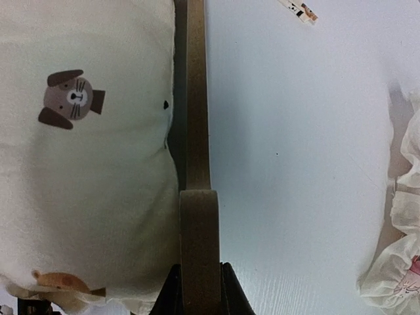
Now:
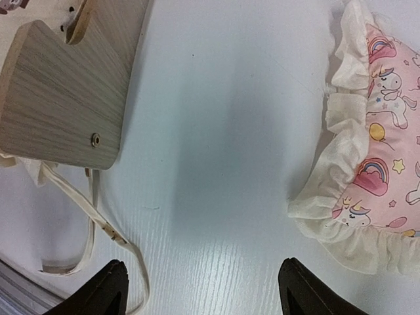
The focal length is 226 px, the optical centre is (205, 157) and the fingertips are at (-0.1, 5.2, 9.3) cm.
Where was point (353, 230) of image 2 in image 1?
[404, 299]
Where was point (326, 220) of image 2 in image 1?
[388, 296]
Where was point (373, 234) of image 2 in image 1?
[417, 298]
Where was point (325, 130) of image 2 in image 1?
[387, 223]
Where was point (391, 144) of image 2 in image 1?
out of view
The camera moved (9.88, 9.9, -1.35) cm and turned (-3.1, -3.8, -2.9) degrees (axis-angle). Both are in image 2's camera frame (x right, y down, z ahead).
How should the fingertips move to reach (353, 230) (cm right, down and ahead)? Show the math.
Match in image 1: (404, 299)
Lens distortion: too large to triangulate
Depth by eye ~ 15.1 cm
Right of the camera ~ 12.1 cm
Down from the camera ~ 6.0 cm
Offset = (right, down, depth) - fingertips = (12.1, 6.0, 15.1) - (-0.1, 5.2, 9.3) = (12.2, 0.8, 5.8) cm
Would closing now pinch that exact spot? no
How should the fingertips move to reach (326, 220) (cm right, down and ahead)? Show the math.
Match in image 1: (388, 296)
Lens distortion: too large to triangulate
Depth by eye ~ 16.1 cm
Right of the camera ~ 9.8 cm
Down from the camera ~ 5.1 cm
Offset = (right, down, depth) - fingertips = (9.8, 5.1, 16.1) - (-0.1, 5.2, 9.3) = (9.9, -0.1, 6.8) cm
Would closing now pinch that exact spot? no
